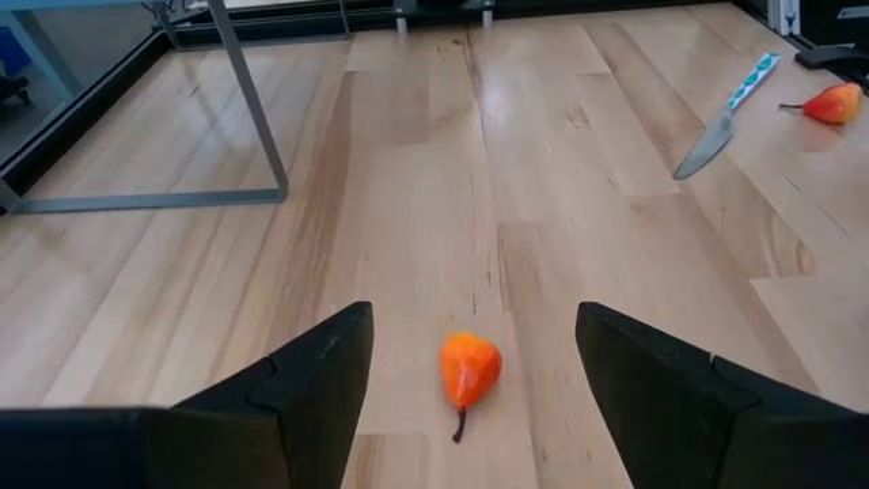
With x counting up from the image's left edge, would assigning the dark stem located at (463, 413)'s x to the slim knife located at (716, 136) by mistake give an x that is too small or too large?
too small
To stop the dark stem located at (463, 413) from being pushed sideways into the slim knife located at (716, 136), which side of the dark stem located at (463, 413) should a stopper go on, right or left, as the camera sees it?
right
